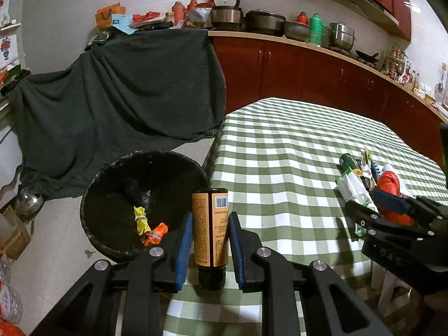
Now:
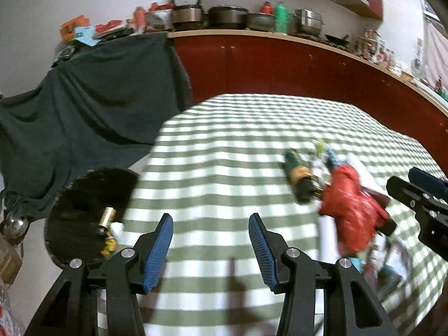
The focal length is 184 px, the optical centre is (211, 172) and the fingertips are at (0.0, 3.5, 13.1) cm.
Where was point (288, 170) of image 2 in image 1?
[345, 170]
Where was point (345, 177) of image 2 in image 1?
[389, 181]
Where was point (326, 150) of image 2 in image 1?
[370, 158]
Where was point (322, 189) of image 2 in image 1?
[371, 190]
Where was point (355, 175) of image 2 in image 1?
[397, 180]
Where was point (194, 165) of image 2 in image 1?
[265, 156]
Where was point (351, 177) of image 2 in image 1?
[394, 181]
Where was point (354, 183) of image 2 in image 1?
[396, 187]
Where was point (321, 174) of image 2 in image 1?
[370, 178]
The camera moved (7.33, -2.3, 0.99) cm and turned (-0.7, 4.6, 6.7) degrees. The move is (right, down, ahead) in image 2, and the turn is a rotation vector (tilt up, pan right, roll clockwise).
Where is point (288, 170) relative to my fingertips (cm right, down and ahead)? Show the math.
In image 1: (345, 170)
Lens distortion: too large to triangulate
Estimated depth ≈ 21.2 cm
Right of the camera ≈ 9.4 cm
Down from the camera ≈ -0.3 cm
Offset = (right, down, depth) − fingertips = (9.4, -0.3, 21.2) − (0.0, 3.5, 13.1) = (9.4, -3.8, 8.1) cm
Between the fingers? no
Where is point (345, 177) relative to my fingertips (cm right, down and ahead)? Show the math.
In image 1: (389, 181)
Lens distortion: too large to triangulate
Estimated depth ≈ 15.7 cm
Right of the camera ≈ 14.1 cm
Down from the camera ≈ 0.5 cm
Offset = (right, down, depth) − fingertips = (14.1, 0.5, 15.7) − (0.0, 3.5, 13.1) = (14.1, -3.0, 2.6) cm
Between the fingers? no
